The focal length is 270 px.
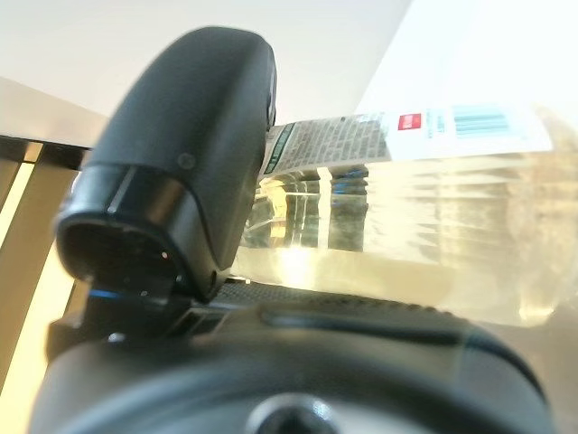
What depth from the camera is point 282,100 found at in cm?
38.8

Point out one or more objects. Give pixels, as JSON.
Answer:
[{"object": "bottle", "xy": [433, 263]}]
